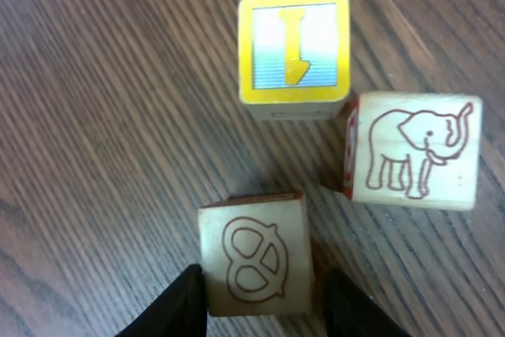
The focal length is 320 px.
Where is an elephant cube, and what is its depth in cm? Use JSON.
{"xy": [413, 151], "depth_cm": 7.9}
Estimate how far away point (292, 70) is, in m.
0.083
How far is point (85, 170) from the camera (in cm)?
12.3
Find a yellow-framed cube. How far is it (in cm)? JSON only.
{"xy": [294, 54], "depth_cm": 8.4}
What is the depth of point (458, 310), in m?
0.105
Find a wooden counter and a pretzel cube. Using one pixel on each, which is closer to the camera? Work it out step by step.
Wooden counter: pixel (83, 139), depth ≈ 12.3 cm
Pretzel cube: pixel (254, 255), depth ≈ 8.4 cm
Comparison: 8.4 < 12.3
Closer: pretzel cube
